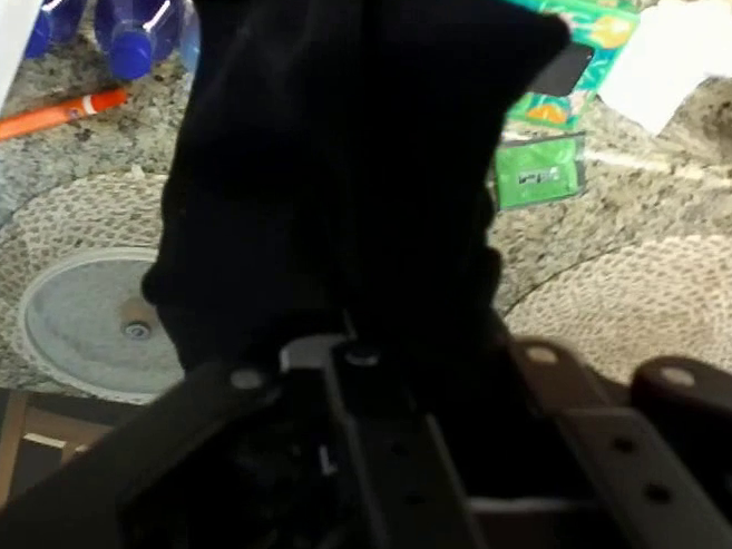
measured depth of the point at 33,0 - 43.9 centimetres
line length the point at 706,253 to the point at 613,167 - 17.4 centimetres
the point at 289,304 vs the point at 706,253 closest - the point at 289,304
